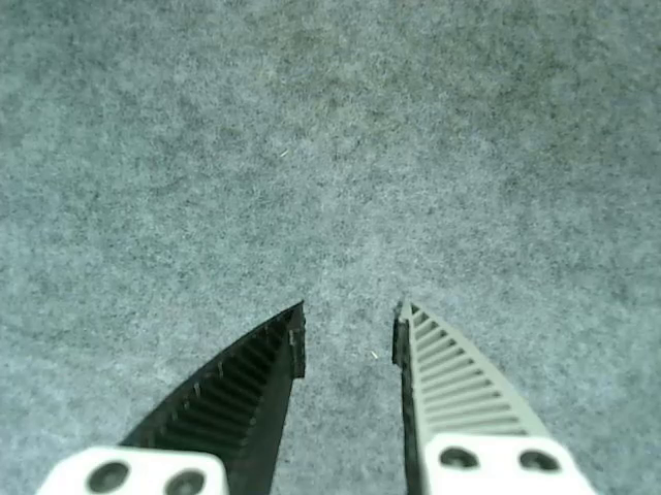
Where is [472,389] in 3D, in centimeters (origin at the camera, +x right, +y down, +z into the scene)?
(2.9, 2.9, 9.4)

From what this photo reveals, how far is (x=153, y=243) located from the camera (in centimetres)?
15.2

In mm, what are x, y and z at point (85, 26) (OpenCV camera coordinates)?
(-82, -74, 156)

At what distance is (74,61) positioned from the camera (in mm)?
155

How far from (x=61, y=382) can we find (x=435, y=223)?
130 millimetres

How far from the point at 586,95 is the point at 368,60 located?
0.075 meters

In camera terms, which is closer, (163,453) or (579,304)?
(163,453)

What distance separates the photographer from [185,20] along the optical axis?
15.7 cm

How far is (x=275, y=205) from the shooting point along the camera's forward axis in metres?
0.154

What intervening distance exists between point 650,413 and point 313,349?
0.112m

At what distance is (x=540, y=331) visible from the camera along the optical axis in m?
0.153

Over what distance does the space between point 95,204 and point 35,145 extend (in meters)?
0.028

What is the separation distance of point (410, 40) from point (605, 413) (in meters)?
0.139

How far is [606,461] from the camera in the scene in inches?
5.94

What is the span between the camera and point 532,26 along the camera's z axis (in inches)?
6.32

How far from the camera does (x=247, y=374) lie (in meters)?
0.101

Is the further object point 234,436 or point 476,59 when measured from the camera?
point 476,59

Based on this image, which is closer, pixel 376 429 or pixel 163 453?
pixel 163 453

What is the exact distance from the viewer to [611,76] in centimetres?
16.0

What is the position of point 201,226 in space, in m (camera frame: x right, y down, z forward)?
(-0.042, -0.007, 0.153)

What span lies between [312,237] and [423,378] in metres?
0.067
